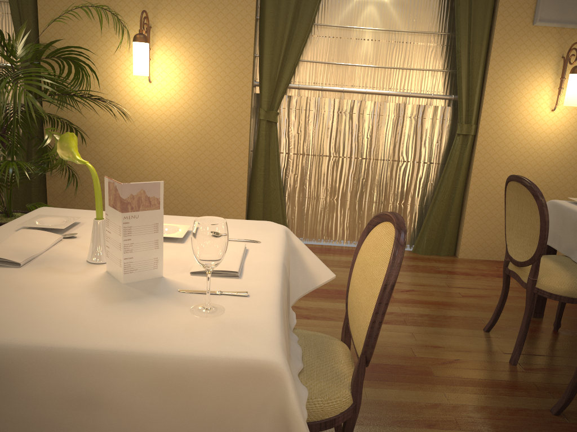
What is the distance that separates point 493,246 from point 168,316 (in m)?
3.69

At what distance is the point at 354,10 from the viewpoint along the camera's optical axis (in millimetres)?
4020

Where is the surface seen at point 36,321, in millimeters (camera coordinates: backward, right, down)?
(-1104, -557, 233)

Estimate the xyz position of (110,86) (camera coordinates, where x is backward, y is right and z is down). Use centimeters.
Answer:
(-393, -140, -102)

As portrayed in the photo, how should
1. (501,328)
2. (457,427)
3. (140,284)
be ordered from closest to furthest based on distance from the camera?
(140,284)
(457,427)
(501,328)

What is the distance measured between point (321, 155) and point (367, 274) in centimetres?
283

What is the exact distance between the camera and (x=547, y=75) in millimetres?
3921

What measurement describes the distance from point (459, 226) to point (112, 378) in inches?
149

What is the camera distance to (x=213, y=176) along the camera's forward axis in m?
4.11

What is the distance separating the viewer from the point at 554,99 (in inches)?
156

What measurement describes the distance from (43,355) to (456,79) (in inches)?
155

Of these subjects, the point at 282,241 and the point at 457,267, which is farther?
the point at 457,267

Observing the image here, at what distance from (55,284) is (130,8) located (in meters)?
3.11

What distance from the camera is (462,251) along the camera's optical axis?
427 cm

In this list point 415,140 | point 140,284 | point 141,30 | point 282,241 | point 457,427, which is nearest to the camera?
point 140,284

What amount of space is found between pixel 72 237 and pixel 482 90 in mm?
3425

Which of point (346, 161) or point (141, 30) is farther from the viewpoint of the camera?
point (346, 161)

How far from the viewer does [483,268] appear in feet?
13.3

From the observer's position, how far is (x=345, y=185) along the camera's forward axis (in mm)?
4316

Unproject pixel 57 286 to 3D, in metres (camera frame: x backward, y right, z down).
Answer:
(-1.30, -0.60, 0.18)

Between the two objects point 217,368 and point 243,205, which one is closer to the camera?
point 217,368

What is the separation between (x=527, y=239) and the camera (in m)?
2.53

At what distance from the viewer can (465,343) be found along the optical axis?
2.77m
